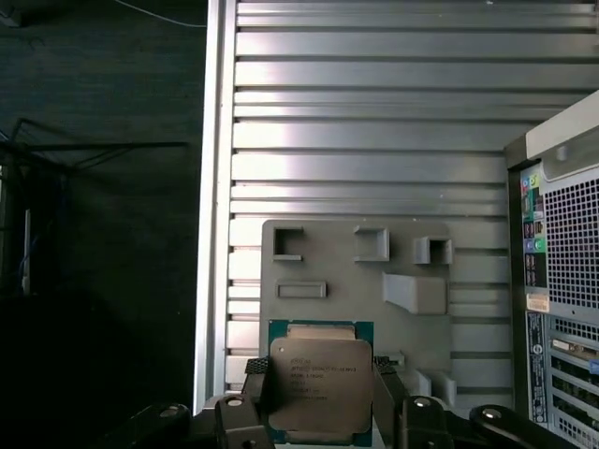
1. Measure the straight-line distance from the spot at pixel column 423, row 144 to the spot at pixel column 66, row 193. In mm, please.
1306 mm.
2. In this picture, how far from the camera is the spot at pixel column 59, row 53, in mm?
1388 mm.
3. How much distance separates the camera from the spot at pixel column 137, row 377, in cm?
126.3 cm.
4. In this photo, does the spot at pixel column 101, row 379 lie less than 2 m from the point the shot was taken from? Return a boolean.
True
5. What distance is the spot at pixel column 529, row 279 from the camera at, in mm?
407 mm.
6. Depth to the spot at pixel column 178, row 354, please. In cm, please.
126.7 cm.
